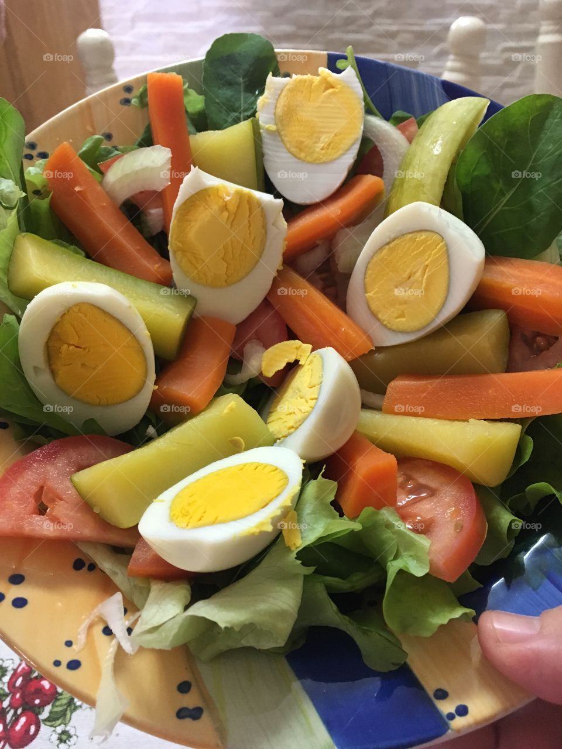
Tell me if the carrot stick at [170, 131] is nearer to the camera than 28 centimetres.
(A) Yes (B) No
B
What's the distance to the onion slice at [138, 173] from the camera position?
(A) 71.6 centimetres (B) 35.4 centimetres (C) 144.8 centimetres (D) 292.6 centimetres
B
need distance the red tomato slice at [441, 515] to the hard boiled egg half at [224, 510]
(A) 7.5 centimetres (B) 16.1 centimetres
A
